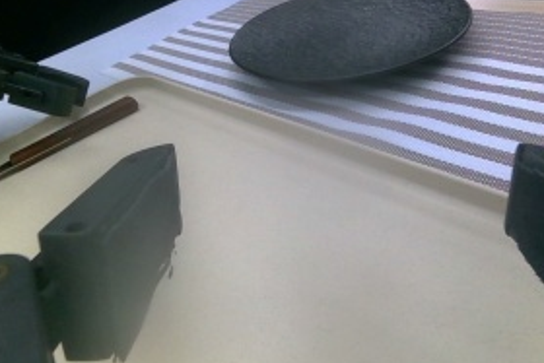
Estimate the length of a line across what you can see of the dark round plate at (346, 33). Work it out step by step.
Real span ≈ 20.0 cm
Edges: (230, 52), (471, 12)
Span in the image = √((471 − 230)² + (52 − 12)²) = 244 px
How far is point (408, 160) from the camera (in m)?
0.220
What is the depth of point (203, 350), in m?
0.167
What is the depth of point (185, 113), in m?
0.327
